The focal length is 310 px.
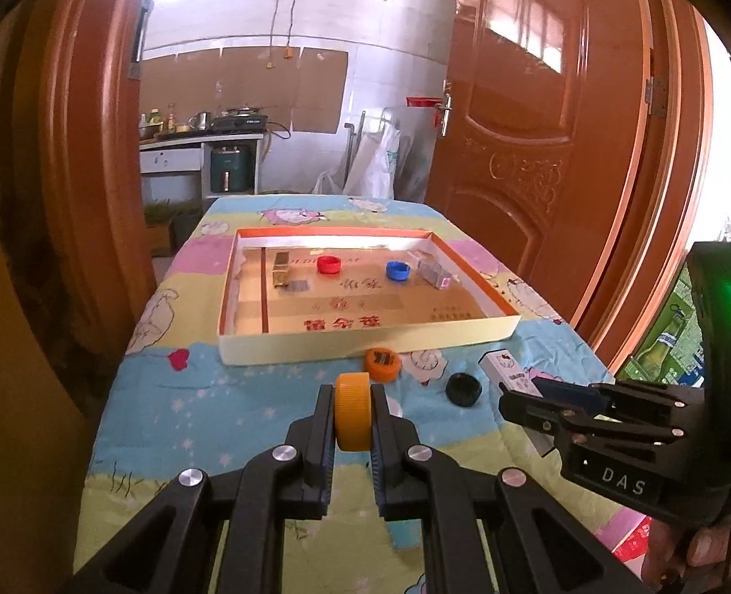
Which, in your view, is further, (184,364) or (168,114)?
(168,114)

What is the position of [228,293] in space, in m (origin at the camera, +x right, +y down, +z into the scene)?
(-0.137, -0.005, 0.286)

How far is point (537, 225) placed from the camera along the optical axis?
0.706 meters

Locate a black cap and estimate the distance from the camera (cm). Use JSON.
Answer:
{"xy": [462, 388], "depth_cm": 23.6}

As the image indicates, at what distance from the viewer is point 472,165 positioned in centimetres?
94.3

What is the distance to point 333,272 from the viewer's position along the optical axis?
374 millimetres

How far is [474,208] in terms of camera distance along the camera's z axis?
0.967 meters

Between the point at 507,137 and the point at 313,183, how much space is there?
1620mm

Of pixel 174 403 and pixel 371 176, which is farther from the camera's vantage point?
pixel 371 176

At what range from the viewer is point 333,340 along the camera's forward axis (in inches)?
9.65

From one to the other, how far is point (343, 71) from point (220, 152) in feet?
3.506

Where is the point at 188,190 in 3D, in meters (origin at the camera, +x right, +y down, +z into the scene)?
(-1.162, -0.729, 1.701)

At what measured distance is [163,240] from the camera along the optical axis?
1597 millimetres

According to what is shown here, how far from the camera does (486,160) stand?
2.863 feet

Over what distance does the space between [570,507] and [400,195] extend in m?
1.857

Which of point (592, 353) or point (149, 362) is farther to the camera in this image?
point (592, 353)

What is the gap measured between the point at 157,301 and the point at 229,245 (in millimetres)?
162

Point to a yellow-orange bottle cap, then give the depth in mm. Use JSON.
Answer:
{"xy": [353, 425], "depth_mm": 95}

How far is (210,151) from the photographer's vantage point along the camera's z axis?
1467 millimetres
